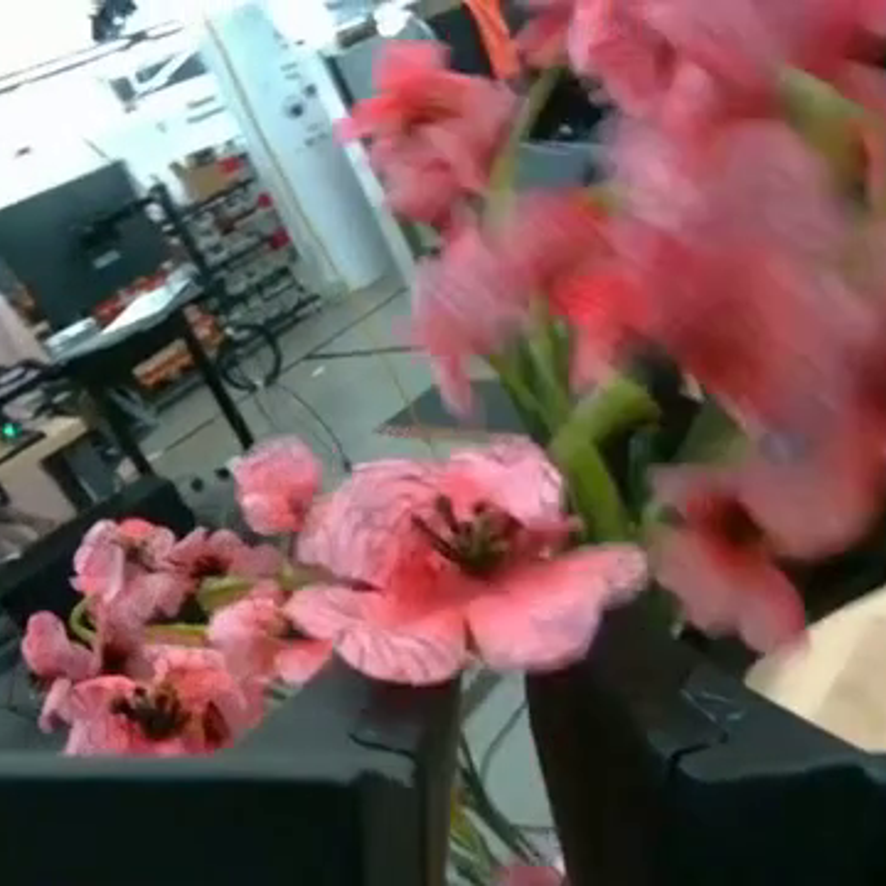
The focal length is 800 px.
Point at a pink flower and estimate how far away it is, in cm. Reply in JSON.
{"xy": [276, 471], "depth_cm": 20.9}
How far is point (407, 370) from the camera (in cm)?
404.3
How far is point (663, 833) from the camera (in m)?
0.06
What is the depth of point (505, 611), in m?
0.08
